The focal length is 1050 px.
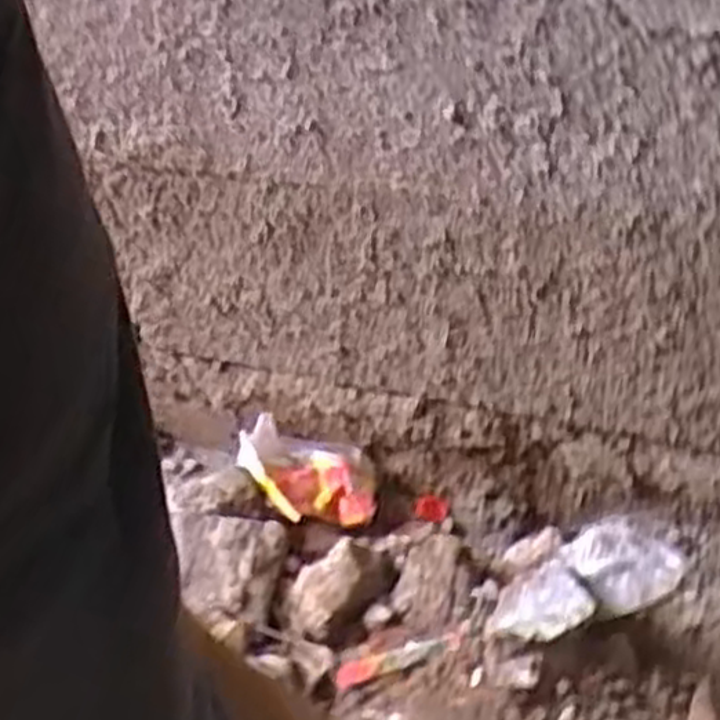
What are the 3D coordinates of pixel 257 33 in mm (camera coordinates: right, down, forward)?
(-78, -247, 789)

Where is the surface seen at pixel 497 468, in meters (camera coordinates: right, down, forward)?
(0.127, 0.100, 0.973)

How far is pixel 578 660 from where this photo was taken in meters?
0.84

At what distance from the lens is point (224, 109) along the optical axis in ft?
2.79

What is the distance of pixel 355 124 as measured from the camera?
31.74 inches

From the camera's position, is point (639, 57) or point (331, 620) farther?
point (331, 620)

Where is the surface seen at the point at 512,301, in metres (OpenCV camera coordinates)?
(0.124, -0.048, 0.845)

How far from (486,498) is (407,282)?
0.817 feet

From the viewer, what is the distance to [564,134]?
0.74 metres

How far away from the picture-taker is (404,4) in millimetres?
727

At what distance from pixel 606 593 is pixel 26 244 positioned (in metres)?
0.74

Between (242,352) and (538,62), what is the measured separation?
0.43 metres

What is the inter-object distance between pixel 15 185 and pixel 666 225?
0.63m

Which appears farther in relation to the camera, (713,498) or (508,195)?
(713,498)

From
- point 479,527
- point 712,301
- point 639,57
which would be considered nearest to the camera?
point 639,57

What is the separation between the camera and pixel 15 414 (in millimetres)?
203

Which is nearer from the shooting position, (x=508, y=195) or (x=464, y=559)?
(x=508, y=195)

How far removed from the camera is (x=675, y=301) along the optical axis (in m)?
0.79

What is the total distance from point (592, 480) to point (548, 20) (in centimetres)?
42.6

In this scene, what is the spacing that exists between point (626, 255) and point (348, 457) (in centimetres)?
37.0

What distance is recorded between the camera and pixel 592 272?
2.614 ft

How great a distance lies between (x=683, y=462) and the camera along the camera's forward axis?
0.88m

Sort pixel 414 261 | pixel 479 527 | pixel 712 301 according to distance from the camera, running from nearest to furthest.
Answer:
pixel 712 301
pixel 414 261
pixel 479 527
